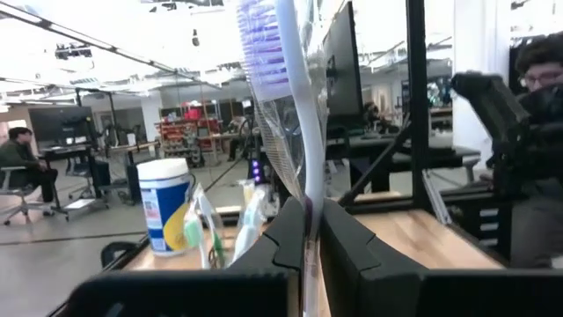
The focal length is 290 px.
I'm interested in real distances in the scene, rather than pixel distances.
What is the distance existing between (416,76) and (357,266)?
2.761ft

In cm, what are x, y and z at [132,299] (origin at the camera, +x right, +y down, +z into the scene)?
(-1.9, 1.8, 3.6)

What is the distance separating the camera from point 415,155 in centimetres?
85.8

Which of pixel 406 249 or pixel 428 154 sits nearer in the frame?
pixel 406 249

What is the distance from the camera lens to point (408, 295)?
0.041 meters

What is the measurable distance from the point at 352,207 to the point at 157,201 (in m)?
0.579

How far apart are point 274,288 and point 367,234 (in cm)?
4.7

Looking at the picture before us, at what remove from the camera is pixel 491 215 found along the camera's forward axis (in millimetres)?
906

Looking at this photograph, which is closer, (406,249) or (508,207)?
(406,249)

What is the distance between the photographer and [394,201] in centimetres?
92.3

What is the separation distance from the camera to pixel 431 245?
26.12 inches

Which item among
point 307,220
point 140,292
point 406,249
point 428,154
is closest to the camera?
point 140,292

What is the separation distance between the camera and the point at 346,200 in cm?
92.8

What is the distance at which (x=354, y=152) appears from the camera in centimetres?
120.0

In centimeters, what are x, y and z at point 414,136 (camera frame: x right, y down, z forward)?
(38.6, -7.2, 84.0)

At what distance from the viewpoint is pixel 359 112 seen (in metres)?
1.285

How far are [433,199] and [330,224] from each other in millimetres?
851

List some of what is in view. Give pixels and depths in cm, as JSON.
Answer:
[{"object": "wrapped toothbrush", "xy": [290, 132], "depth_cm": 10.3}]
